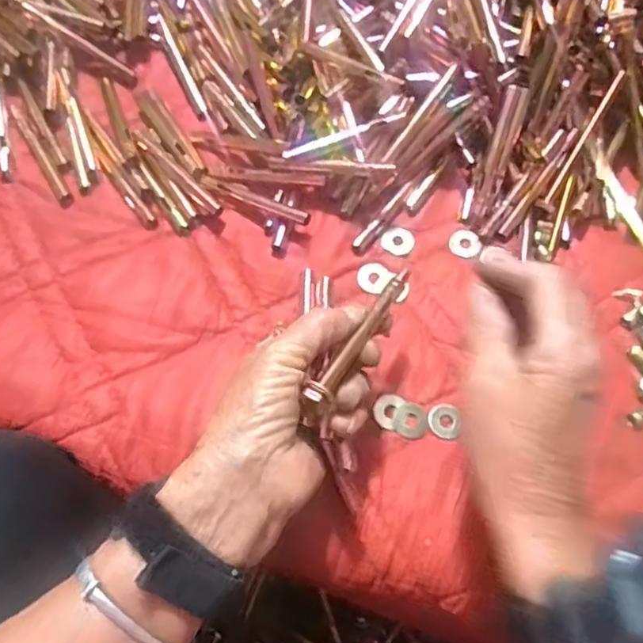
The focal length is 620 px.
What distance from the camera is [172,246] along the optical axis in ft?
1.431

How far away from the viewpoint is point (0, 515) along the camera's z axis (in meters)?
0.344

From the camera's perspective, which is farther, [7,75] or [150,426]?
[7,75]

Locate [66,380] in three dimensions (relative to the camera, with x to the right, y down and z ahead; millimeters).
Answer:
(-160, 37, 393)

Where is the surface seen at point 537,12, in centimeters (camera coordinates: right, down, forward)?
(14.6, -20.9, 42.2)

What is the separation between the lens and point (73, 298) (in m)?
0.420

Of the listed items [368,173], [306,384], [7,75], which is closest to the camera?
[306,384]

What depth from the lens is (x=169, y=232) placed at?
1.442 ft

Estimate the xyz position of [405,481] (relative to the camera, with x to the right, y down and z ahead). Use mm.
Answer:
(50, 96, 375)

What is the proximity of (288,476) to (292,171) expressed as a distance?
220 millimetres

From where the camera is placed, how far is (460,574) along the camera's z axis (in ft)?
1.162

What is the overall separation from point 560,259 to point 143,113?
12.86 inches

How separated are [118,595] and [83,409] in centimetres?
14.6

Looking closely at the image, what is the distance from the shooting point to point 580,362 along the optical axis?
0.281 m

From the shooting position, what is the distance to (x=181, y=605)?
0.905 feet

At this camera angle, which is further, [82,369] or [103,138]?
[103,138]

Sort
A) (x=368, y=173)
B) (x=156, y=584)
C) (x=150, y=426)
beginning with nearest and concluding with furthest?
(x=156, y=584) → (x=150, y=426) → (x=368, y=173)

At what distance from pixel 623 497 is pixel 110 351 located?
1.076 ft

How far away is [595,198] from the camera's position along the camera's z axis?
17.41 inches

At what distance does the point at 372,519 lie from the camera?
14.40 inches

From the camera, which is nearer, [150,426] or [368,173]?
[150,426]

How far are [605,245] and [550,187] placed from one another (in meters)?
0.057

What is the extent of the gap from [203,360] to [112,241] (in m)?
0.115
